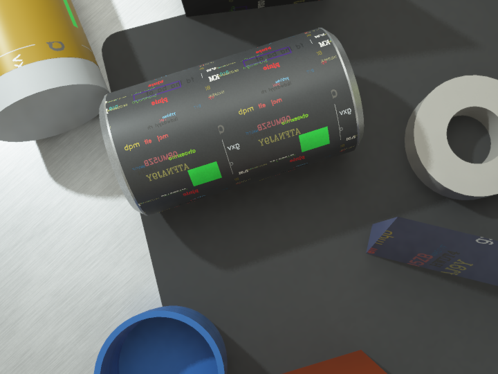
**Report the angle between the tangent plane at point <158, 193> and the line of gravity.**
about 35 deg

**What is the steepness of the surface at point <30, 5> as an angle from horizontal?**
about 33 deg

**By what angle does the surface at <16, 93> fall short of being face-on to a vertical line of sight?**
about 5 deg

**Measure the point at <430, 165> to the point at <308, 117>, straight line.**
about 3.3 inches

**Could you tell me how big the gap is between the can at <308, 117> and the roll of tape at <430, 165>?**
about 1.3 inches

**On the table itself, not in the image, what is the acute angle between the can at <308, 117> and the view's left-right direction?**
about 18 deg

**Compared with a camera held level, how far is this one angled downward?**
about 82 deg

